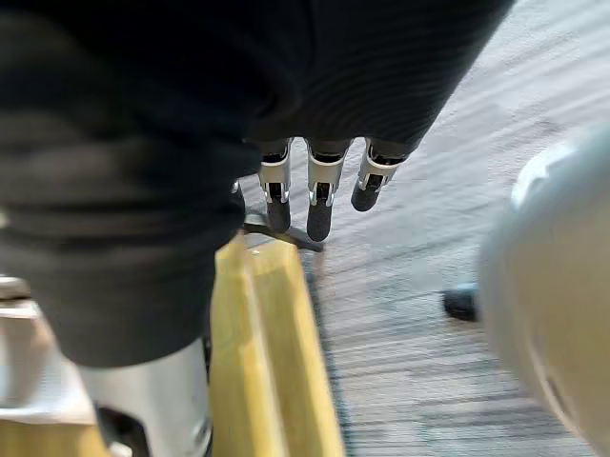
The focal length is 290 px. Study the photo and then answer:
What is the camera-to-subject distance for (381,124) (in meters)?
0.07

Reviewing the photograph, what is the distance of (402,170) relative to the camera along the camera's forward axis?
56.9cm

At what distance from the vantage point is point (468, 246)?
0.50 meters

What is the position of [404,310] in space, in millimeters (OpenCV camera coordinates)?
(204, 137, 541)

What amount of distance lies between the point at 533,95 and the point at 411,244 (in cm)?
32.0

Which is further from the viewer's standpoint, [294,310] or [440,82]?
[294,310]

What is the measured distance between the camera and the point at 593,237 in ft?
0.54

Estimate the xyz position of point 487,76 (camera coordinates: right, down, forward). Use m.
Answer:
(0.346, -0.294, 0.515)

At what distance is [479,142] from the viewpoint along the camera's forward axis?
51.2 cm

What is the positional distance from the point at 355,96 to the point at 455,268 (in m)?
0.53

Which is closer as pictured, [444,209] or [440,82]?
[440,82]

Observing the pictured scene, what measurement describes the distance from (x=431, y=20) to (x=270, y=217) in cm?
12.8

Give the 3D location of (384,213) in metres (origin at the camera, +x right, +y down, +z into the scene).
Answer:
(0.177, -0.051, 0.577)

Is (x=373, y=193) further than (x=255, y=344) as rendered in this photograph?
No

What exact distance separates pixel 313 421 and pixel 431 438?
0.694 ft

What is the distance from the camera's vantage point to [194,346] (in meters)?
0.06

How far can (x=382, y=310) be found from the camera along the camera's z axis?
55.9 cm

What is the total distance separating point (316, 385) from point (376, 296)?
0.652 feet

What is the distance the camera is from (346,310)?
23.29 inches

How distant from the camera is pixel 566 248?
17.8cm

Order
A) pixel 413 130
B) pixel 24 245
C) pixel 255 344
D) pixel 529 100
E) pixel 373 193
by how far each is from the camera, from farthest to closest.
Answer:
pixel 529 100 > pixel 255 344 > pixel 373 193 > pixel 413 130 > pixel 24 245

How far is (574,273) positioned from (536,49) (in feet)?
1.72

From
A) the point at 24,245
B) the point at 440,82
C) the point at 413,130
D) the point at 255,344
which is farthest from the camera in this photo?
the point at 255,344
